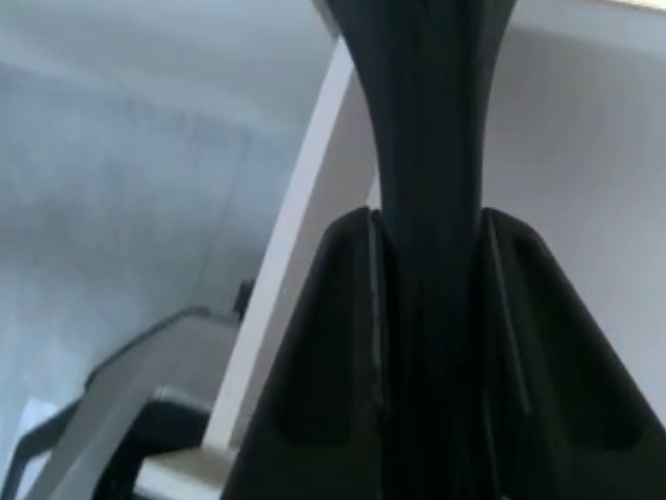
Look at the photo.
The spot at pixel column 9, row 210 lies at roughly 122.2 cm from the camera.
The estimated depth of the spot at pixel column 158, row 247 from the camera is 114.5 cm.
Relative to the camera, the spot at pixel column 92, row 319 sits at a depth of 116.9 cm.
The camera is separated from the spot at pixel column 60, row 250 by 119.2 cm.
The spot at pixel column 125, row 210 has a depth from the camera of 116.5 cm.
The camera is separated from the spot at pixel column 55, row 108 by 121.1 cm.
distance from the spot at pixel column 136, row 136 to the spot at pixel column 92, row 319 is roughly 30.5 cm
